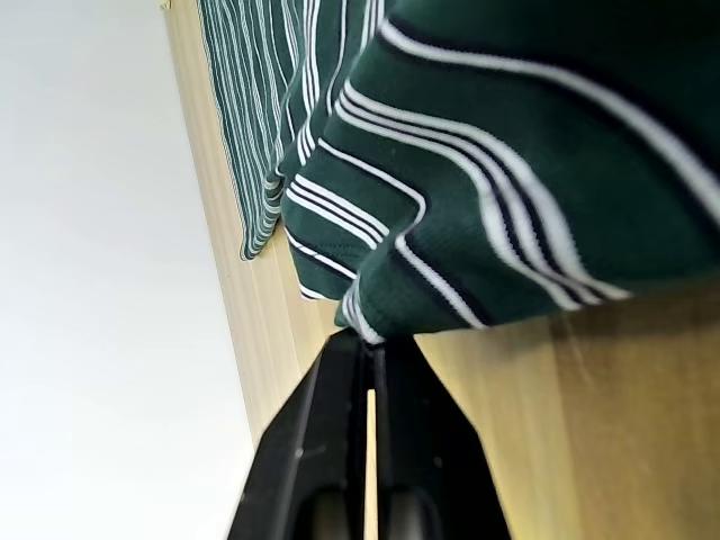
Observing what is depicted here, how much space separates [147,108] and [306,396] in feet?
2.284

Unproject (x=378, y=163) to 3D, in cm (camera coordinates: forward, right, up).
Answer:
(9.2, 0.4, 3.4)

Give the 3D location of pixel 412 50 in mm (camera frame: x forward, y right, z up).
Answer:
(74, 10, 51)

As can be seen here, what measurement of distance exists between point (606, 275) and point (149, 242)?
2.122 feet

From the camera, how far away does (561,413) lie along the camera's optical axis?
0.096m

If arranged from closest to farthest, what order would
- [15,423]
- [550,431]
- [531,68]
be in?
[531,68], [550,431], [15,423]

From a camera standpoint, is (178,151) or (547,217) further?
(178,151)

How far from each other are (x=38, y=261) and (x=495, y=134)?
0.661 meters

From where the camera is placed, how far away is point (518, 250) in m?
0.069

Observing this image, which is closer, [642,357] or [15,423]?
[642,357]

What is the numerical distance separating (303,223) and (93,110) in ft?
2.054

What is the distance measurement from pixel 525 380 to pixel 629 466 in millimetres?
30

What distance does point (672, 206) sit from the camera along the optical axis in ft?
0.185

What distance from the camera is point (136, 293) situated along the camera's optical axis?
0.553 metres

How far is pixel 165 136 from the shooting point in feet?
1.906

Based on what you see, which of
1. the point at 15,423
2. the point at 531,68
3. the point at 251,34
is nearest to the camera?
the point at 531,68

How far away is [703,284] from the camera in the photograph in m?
0.065

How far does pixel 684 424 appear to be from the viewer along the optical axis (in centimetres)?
7.6

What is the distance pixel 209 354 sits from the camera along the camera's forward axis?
0.594m

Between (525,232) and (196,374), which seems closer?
(525,232)

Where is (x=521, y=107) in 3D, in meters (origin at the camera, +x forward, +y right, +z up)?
(0.066, 0.030, 0.035)

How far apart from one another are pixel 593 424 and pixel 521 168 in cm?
7.1

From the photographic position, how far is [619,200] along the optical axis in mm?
60
